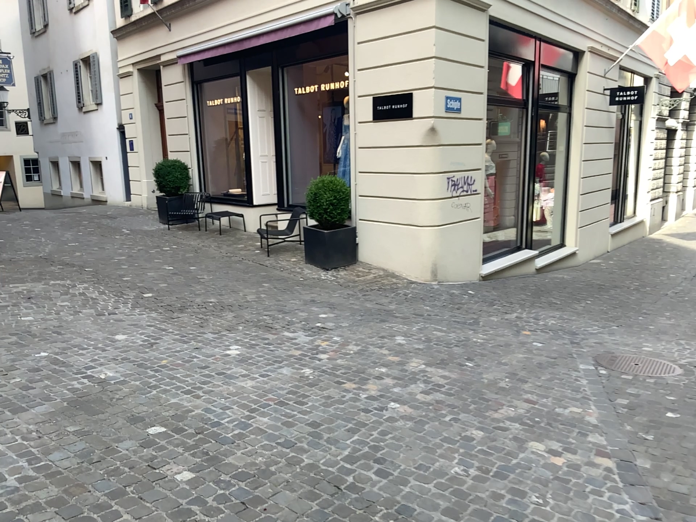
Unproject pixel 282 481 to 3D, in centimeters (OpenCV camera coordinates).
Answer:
(-29, 106, 279)

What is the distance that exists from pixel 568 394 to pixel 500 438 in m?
1.14

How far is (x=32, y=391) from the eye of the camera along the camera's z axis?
12.2 ft

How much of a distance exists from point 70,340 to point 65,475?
7.82ft

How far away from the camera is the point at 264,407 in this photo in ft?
12.1

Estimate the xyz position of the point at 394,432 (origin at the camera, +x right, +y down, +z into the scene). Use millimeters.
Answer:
(307, 1008, 3428)

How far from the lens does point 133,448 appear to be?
3033 millimetres

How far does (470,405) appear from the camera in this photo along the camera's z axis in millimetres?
3961

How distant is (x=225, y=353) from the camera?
15.6 feet

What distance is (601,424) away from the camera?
3752mm

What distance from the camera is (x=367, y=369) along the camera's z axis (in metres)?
4.55

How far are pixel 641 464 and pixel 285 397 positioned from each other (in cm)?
214

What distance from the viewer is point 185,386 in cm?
398

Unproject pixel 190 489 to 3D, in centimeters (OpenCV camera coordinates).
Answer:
(-70, 105, 267)

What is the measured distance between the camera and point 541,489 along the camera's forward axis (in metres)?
2.87
